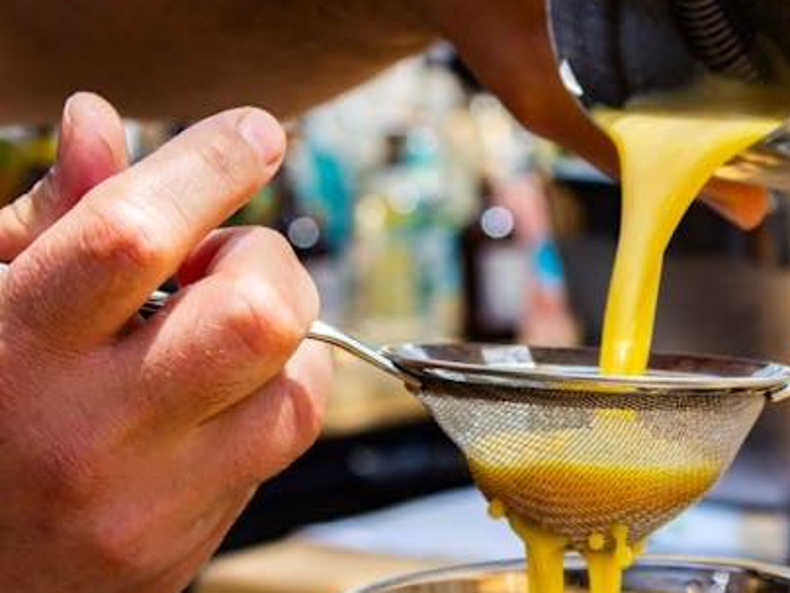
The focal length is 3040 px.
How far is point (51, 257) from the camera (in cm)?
55.7
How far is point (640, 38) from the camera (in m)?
0.71
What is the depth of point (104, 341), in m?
0.57
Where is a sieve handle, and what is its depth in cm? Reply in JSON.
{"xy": [311, 333], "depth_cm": 58.5}
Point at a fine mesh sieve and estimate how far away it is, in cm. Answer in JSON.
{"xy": [587, 421], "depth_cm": 59.9}
